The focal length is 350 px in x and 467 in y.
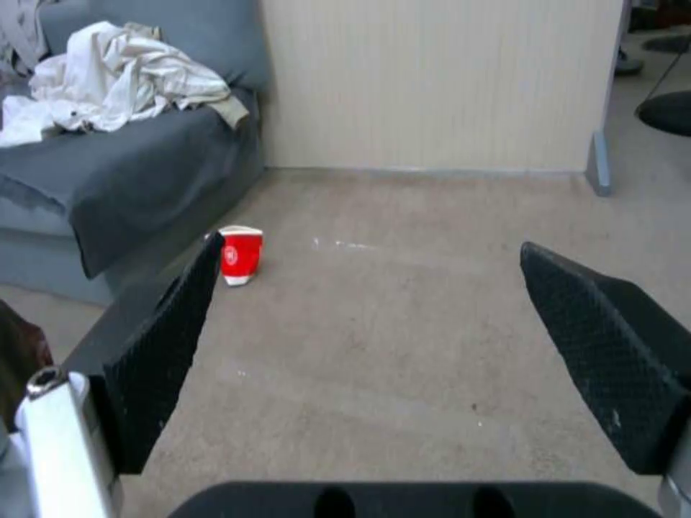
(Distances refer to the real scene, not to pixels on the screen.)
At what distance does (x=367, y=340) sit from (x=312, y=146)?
31.99 inches

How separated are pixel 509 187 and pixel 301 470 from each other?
0.923 m

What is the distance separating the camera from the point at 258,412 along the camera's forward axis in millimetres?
628

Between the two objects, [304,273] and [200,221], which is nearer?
[304,273]

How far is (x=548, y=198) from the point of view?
1036 mm

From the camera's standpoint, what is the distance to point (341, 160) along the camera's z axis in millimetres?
1356

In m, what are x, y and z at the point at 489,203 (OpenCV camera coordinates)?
(0.434, -0.131, 1.057)

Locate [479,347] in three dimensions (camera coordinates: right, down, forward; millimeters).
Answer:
(256, 124, 671)

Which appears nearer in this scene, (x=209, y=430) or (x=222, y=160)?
(x=209, y=430)

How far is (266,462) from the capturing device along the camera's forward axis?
1.829 ft

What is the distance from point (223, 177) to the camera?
1.122 meters

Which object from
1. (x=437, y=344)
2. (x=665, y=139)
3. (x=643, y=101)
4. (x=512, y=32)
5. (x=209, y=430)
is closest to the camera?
(x=209, y=430)

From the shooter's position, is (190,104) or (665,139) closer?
(190,104)

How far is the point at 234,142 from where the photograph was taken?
45.58 inches

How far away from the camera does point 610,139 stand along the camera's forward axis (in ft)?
4.226

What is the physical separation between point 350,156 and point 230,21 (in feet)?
1.736

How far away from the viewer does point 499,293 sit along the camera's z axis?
77.0 centimetres

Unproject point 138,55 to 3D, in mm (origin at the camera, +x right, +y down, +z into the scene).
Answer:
(-623, -466, 1050)

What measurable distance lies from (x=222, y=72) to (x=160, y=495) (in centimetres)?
99.1

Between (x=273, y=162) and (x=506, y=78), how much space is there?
0.885 m

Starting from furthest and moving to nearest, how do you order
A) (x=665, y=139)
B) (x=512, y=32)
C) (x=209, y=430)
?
(x=665, y=139)
(x=512, y=32)
(x=209, y=430)

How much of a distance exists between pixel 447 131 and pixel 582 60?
1.328 feet

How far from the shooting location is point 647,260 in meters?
0.786
